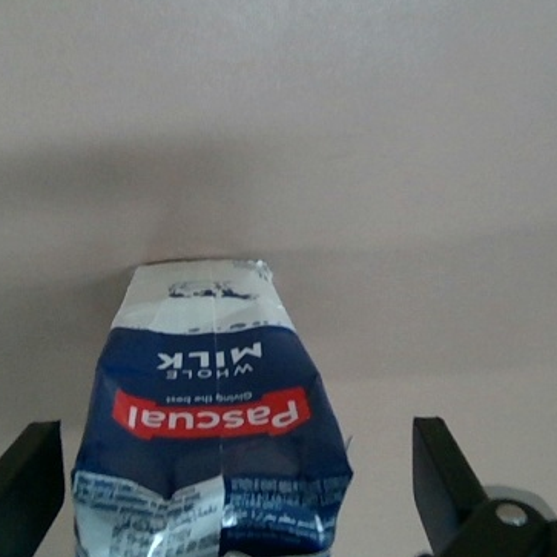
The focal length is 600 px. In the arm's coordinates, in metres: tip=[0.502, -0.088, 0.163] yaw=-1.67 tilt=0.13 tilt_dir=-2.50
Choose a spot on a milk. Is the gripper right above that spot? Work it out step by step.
Milk: pixel (212, 448)
Where the gripper would land: (237, 428)
Gap right in the picture ≈ -0.007 m
Gap up in the picture ≈ 0.003 m
Picture right, in the arm's axes = (cos(yaw), sin(yaw)) = (cos(-1.67), sin(-1.67)) = (-0.099, -0.995)
Picture up, in the arm's axes = (-sin(yaw), cos(yaw)) = (0.995, -0.099)
Move = gap right * picture right + gap up * picture up = -0.007 * (-0.099, -0.995) + 0.003 * (0.995, -0.099) = (0.004, 0.007) m
Target = tip + move = (0.502, -0.088) + (0.004, 0.007) = (0.506, -0.081) m
Distance to move = sqrt(0.004^2 + 0.007^2) = 0.008 m
Lined up (within 0.02 m)? 0.008 < 0.02, so yes
